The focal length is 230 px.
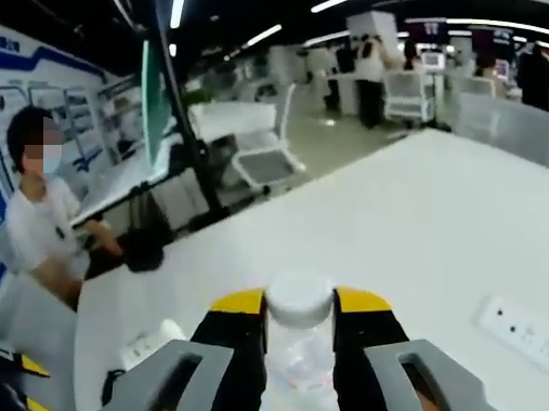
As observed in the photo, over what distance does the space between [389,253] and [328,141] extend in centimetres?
270.0

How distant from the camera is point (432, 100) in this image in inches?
84.43

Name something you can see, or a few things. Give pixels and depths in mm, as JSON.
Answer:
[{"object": "white cap", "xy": [299, 297], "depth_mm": 100}]

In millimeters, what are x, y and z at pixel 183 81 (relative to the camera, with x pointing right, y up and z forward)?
(-1633, 2101, 3338)

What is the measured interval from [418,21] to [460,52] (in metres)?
0.703

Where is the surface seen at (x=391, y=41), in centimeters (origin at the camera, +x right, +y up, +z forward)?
(169.4, 240.6, 240.6)

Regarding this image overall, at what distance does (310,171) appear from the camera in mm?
2196

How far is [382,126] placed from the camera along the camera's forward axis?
9.527 ft

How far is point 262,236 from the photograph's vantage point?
41.5cm

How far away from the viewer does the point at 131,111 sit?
10.661 feet

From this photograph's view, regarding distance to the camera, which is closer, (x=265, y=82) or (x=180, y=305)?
(x=180, y=305)

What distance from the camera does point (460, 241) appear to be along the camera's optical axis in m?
0.273

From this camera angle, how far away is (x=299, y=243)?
1.237ft

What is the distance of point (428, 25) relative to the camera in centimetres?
170.4

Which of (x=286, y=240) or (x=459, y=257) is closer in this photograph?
(x=459, y=257)

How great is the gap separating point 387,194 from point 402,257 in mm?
175

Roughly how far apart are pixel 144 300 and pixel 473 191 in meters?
0.673

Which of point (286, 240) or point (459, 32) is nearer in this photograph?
point (286, 240)
